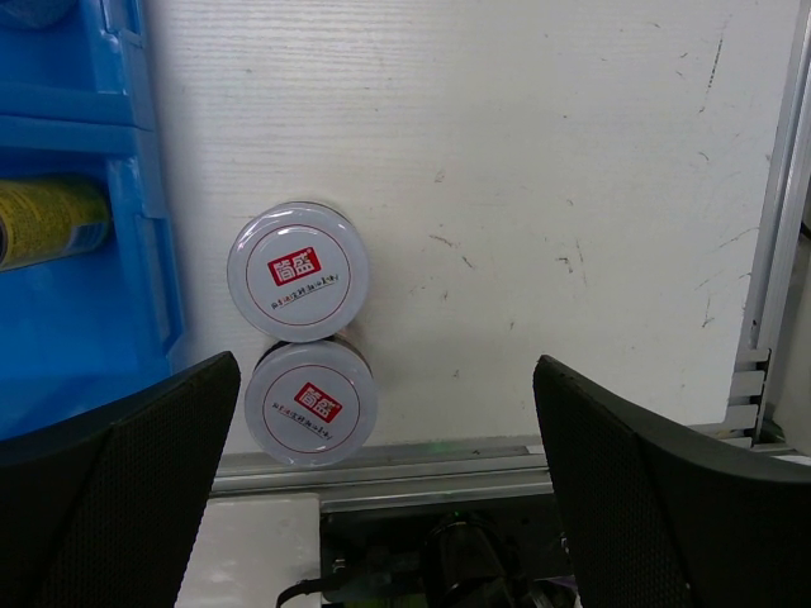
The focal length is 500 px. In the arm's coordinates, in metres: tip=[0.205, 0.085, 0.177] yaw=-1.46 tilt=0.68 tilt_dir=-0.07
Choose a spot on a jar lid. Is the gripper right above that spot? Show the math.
Jar lid: at (297, 260)
Spot straight below the gripper: (368, 311)
Offset right in the picture: about -0.031 m
Offset up in the picture: about 0.024 m
Picture right, in the arm's axes = (cos(yaw), sin(yaw)) = (cos(-1.46), sin(-1.46)) = (0.111, -0.994)
Picture up, in the arm's axes = (-sin(yaw), cos(yaw)) = (0.994, 0.111)
Move = offset right * picture right + offset up * picture up = -0.031 * (0.111, -0.994) + 0.024 * (0.994, 0.111) = (0.020, 0.033) m
Goal = tip + move = (0.205, 0.085) + (0.020, 0.033) = (0.225, 0.118) m
Length of the move = sqrt(0.020^2 + 0.033^2) = 0.039 m
Lined up (within 0.02 m)? 0.039 >= 0.02, so no
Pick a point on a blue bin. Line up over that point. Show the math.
Blue bin: at (91, 322)
Spot straight below the gripper: (368, 311)
Offset right in the picture: about -0.160 m
Offset up in the picture: about -0.022 m
Picture right, in the arm's axes = (cos(yaw), sin(yaw)) = (cos(-1.46), sin(-1.46)) = (0.111, -0.994)
Picture up, in the arm's axes = (-sin(yaw), cos(yaw)) = (0.994, 0.111)
Move = offset right * picture right + offset up * picture up = -0.160 * (0.111, -0.994) + (-0.022) * (0.994, 0.111) = (-0.040, 0.157) m
Goal = tip + move = (0.205, 0.085) + (-0.040, 0.157) = (0.165, 0.242) m
Length of the move = sqrt((-0.040)^2 + 0.157^2) = 0.162 m
Lined up to begin with (within 0.02 m)? 0.162 >= 0.02, so no
